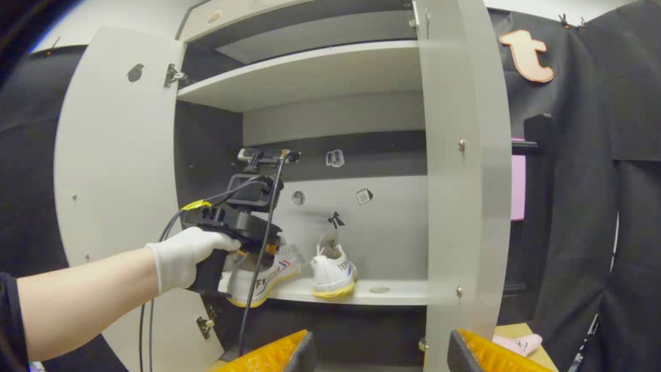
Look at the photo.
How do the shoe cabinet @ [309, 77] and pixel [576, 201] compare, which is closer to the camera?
shoe cabinet @ [309, 77]
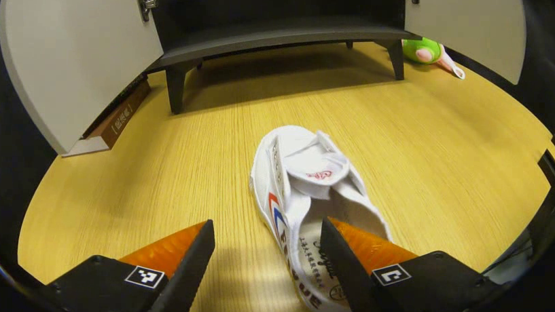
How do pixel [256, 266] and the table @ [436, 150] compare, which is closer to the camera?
pixel [256, 266]
